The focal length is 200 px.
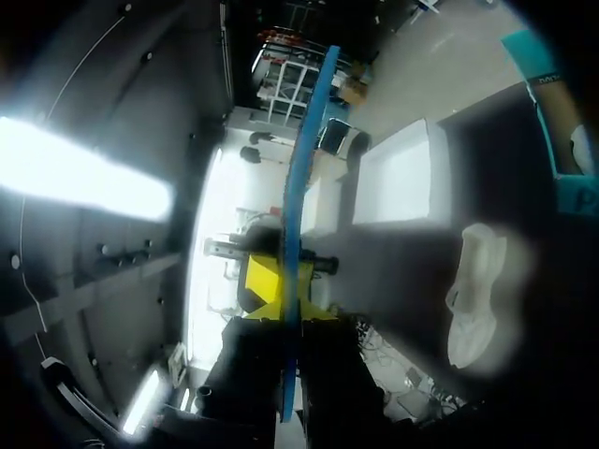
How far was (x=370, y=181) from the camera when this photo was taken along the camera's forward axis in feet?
2.36

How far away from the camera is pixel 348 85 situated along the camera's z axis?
243.1 centimetres

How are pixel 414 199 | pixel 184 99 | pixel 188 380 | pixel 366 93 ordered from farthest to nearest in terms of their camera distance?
pixel 188 380 → pixel 184 99 → pixel 366 93 → pixel 414 199

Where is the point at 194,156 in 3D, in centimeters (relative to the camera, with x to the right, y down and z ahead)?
(-243.2, -169.1, 421.7)

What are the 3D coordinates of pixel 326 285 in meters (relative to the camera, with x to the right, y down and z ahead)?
(0.187, 0.343, 1.082)

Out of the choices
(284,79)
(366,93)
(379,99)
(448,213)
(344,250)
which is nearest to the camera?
(448,213)

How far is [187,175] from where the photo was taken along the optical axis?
13.764ft

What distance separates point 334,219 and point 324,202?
4.47 inches

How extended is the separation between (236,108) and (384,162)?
5.09 meters

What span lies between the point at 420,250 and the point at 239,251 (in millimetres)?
503

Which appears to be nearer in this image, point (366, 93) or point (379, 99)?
point (379, 99)

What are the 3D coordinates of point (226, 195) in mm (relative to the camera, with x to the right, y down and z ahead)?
(-1559, -696, 4439)

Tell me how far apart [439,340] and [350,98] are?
131.11 inches

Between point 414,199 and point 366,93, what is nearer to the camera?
point 414,199

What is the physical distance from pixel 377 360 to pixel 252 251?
5.960 ft

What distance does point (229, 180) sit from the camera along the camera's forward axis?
445.5cm

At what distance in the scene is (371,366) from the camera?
1.38 meters

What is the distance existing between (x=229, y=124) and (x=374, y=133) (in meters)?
3.77

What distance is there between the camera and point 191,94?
298.4 cm

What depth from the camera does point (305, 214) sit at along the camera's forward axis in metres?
1.29

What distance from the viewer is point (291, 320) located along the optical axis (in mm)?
90

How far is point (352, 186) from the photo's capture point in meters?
1.00

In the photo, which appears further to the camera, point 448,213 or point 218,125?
point 218,125
